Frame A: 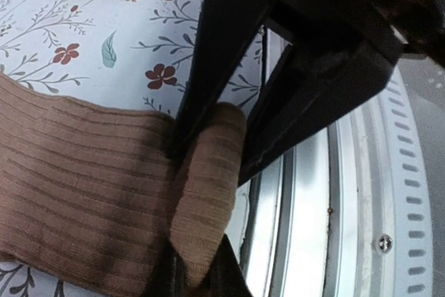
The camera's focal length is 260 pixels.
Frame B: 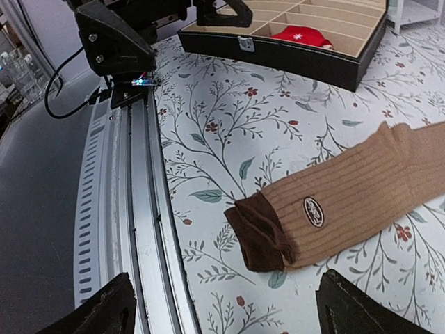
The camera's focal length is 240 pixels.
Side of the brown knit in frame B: right.
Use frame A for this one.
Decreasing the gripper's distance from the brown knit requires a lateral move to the left.
